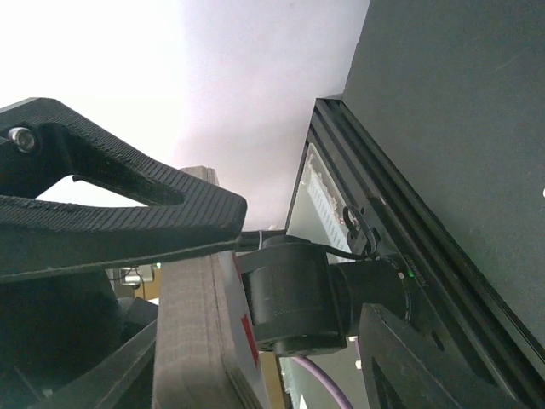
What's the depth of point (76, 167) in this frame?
0.101 metres
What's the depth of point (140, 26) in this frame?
0.401 metres
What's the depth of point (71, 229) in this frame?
0.069 metres
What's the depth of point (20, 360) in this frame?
0.091 metres
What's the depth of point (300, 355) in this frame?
0.255 metres
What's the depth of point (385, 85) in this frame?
0.330 metres
